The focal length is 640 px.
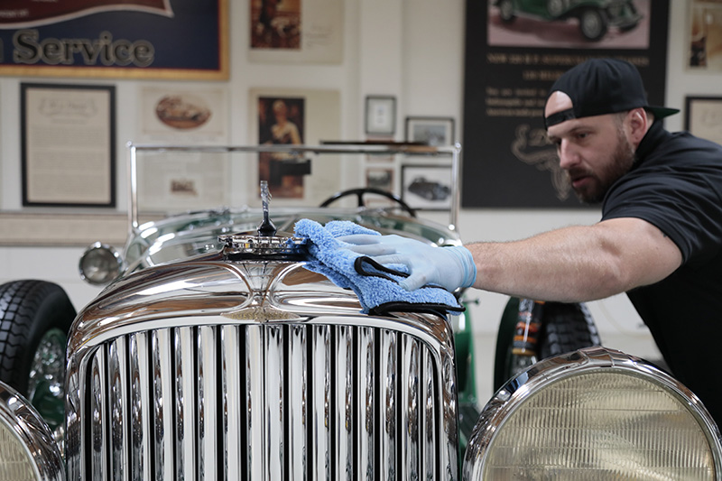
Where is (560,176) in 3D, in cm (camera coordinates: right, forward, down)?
(165, 526, -53)

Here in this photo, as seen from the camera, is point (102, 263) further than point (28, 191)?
No

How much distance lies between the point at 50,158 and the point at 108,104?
2.03 feet

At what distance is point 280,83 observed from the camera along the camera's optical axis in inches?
200

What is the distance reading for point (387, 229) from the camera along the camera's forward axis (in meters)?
1.86

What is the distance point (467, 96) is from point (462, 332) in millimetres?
3488

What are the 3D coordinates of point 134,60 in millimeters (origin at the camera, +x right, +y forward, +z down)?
(-1774, 4965, -1410)

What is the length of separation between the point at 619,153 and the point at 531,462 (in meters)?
1.07

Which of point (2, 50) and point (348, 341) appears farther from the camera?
point (2, 50)

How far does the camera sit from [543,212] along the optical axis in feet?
17.3

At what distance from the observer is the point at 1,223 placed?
4.93 meters

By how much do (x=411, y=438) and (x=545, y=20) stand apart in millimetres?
4857

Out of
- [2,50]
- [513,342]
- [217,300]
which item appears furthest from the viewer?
[2,50]

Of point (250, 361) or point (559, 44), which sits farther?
point (559, 44)

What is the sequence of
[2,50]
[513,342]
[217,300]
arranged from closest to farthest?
[217,300], [513,342], [2,50]

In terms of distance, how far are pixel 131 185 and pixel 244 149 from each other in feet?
1.35

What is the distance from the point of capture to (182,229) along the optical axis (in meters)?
2.04

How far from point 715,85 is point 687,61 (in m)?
0.32

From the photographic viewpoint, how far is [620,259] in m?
1.15

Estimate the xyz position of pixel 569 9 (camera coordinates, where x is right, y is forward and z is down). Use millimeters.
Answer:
(1690, 5141, -1869)

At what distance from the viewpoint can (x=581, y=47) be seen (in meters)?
5.21

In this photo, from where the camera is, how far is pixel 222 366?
3.14 feet

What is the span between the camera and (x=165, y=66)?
16.3ft
